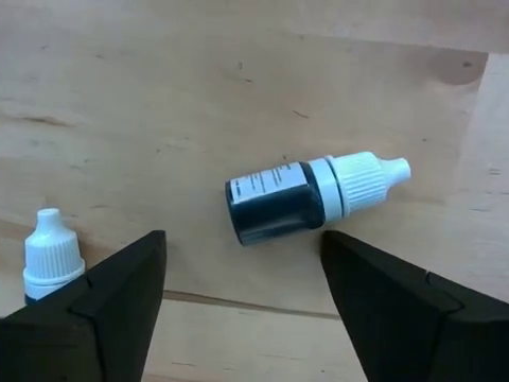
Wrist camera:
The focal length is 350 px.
Suppose the photo is turned upside down. Does the small bottle seen at 299,195 end up nearer the bottom than the white cap seen at 54,261?
Yes.
On a centred gripper, which side is a bumper pad against the white cap seen at 54,261 least needed, right or left?
Right.
If the wrist camera were aimed at the white cap seen at 54,261, which way should it pan to aim at the small bottle seen at 299,195, right or left?
Right.
If the image were displayed upside down on a monitor, which of the white cap seen at 54,261 or the small bottle seen at 299,195 would a viewer see further up the screen?
The white cap.
